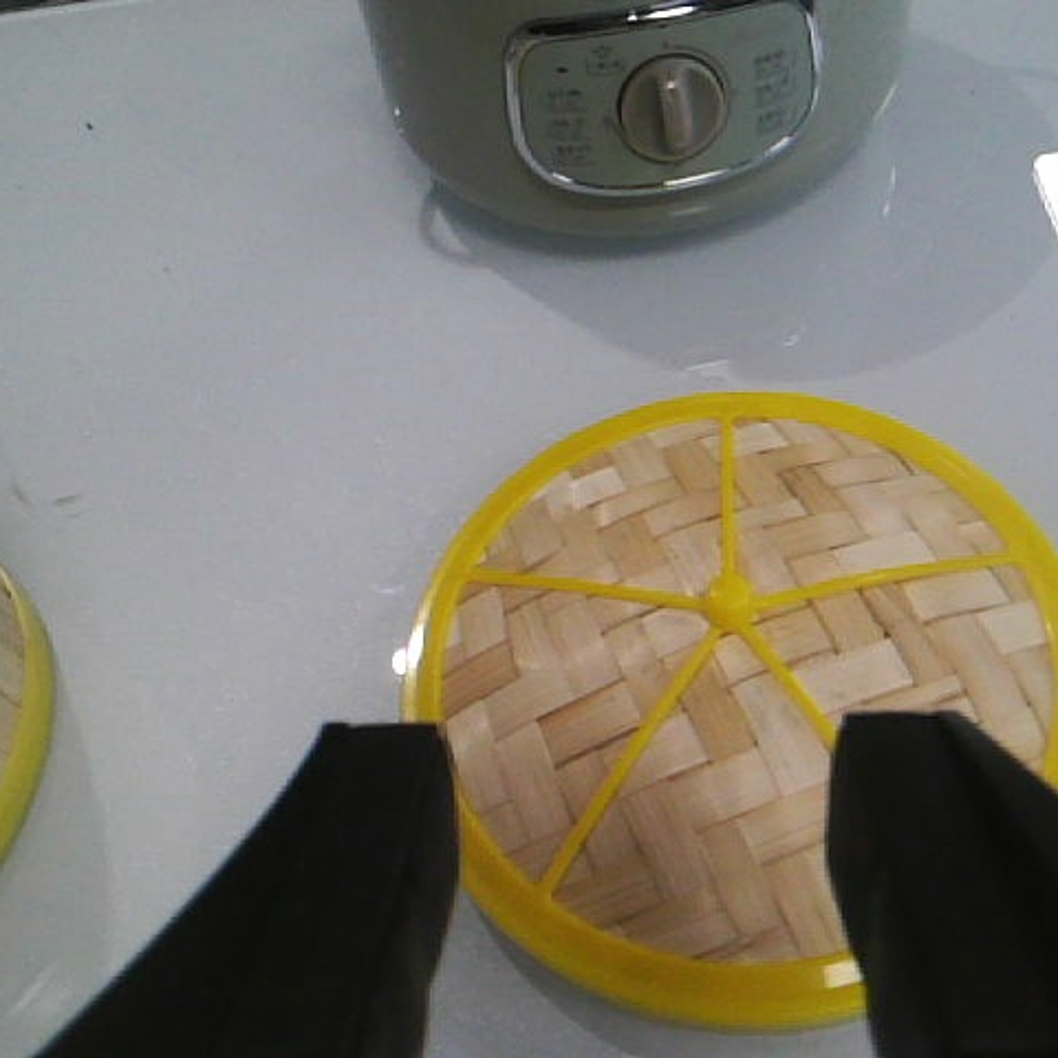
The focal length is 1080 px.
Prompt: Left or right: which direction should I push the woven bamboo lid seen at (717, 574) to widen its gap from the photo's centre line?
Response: right

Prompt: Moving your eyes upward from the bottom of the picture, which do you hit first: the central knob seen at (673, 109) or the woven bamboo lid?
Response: the woven bamboo lid

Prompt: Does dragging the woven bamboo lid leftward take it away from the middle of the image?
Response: no

